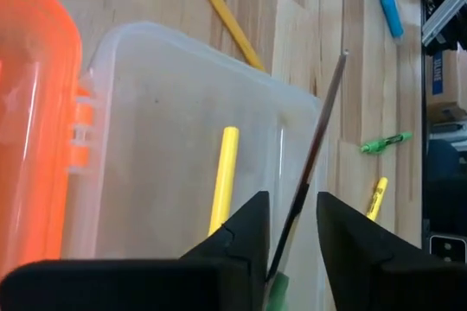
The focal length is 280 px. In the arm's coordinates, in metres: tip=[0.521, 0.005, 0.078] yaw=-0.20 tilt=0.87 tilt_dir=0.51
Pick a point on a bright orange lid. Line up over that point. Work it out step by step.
Bright orange lid: pixel (36, 34)
Where the gripper would land: (218, 207)
Error right in the picture ≈ -0.084 m
Error up in the picture ≈ 0.059 m
Picture right, in the arm's axes = (cos(yaw), sin(yaw)) = (cos(-0.20), sin(-0.20)) = (0.980, -0.199)
Picture up, in the arm's axes = (-sin(yaw), cos(yaw)) = (0.199, 0.980)
Move = error right * picture right + error up * picture up = -0.084 * (0.980, -0.199) + 0.059 * (0.199, 0.980) = (-0.071, 0.075) m
Goal = tip + move = (0.521, 0.005) + (-0.071, 0.075) = (0.450, 0.080) m
Distance to move = sqrt((-0.071)^2 + 0.075^2) = 0.103 m
Lined up to begin with (within 0.02 m)? 0.103 >= 0.02, so no
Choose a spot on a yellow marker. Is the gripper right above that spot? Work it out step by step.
Yellow marker: pixel (230, 138)
Where the gripper would land: (218, 207)
Error right in the picture ≈ 0.004 m
Error up in the picture ≈ 0.039 m
Picture right, in the arm's axes = (cos(yaw), sin(yaw)) = (cos(-0.20), sin(-0.20)) = (0.980, -0.199)
Picture up, in the arm's axes = (-sin(yaw), cos(yaw)) = (0.199, 0.980)
Move = error right * picture right + error up * picture up = 0.004 * (0.980, -0.199) + 0.039 * (0.199, 0.980) = (0.012, 0.037) m
Goal = tip + move = (0.521, 0.005) + (0.012, 0.037) = (0.533, 0.042) m
Distance to move = sqrt(0.012^2 + 0.037^2) = 0.039 m
Lined up (within 0.02 m)? 0.039 >= 0.02, so no
